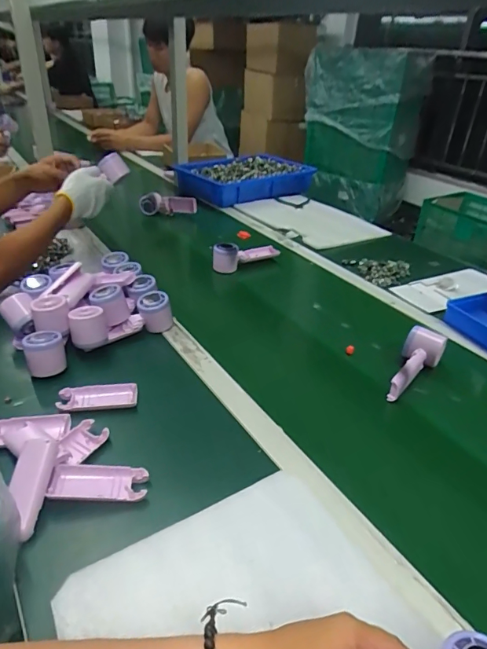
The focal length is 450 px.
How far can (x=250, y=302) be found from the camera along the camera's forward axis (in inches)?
42.42

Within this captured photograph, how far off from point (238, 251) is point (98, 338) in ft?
1.408

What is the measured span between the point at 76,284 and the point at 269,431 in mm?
454

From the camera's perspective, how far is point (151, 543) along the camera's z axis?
453mm

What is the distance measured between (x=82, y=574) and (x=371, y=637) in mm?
266

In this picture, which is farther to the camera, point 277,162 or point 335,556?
point 277,162

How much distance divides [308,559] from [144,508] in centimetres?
19.1

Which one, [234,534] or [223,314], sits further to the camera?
[223,314]

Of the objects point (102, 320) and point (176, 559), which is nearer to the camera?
point (176, 559)

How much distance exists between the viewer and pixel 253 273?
106.9 cm

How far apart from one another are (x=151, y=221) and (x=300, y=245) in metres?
0.481

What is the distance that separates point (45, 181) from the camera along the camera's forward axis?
111.7cm

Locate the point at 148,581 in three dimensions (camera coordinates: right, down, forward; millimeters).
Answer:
(-89, 242, 422)

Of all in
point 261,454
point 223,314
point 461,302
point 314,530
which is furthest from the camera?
point 223,314

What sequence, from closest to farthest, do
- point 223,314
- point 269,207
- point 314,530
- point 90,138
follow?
point 314,530 → point 223,314 → point 269,207 → point 90,138

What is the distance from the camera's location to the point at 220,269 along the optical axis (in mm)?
1037

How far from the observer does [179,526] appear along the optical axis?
47.1 centimetres

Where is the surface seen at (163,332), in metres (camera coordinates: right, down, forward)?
(-0.141, 0.015, 0.793)

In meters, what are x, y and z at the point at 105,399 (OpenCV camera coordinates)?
(-0.197, 0.107, 0.639)

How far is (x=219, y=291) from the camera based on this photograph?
1.116 m

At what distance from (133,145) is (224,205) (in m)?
0.925

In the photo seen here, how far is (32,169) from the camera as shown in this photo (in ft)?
3.534

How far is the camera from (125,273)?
0.871m
